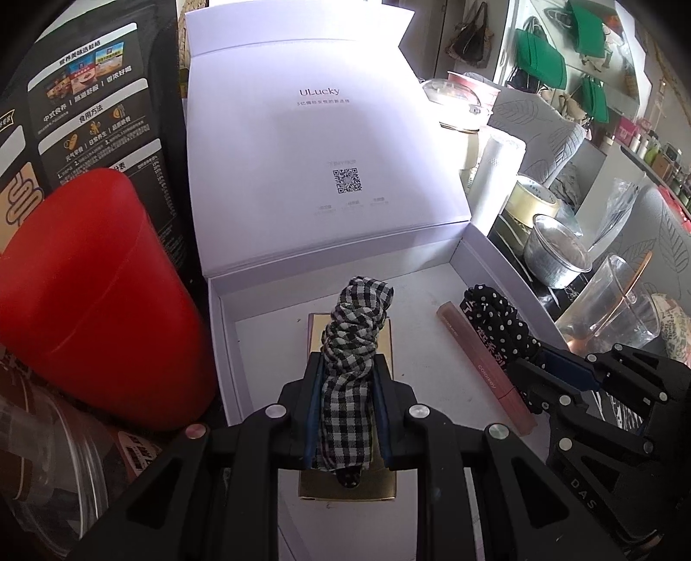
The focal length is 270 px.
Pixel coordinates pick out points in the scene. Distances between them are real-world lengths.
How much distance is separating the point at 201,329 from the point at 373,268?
0.456 feet

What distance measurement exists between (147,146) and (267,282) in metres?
0.135

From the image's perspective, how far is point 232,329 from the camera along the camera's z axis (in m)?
0.184

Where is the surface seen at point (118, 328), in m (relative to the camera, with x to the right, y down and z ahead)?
(-0.087, 0.014, 0.074)

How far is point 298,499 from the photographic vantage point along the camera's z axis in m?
0.127

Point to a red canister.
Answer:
(95,311)

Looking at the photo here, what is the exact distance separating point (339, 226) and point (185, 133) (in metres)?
0.143

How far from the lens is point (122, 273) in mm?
73

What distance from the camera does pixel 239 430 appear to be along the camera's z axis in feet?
0.228

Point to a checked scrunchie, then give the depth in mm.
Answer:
[354, 328], 111 mm

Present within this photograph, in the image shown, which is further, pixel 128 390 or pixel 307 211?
pixel 307 211

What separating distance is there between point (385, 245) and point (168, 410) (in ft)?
0.619

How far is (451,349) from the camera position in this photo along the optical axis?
198 mm

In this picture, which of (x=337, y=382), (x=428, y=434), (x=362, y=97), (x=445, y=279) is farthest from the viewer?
(x=445, y=279)

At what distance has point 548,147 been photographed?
367 millimetres

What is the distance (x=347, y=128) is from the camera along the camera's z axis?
181mm

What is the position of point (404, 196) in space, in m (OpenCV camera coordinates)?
(0.047, -0.075, 0.194)

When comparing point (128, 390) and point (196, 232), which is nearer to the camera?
point (128, 390)

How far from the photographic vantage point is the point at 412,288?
0.232 m
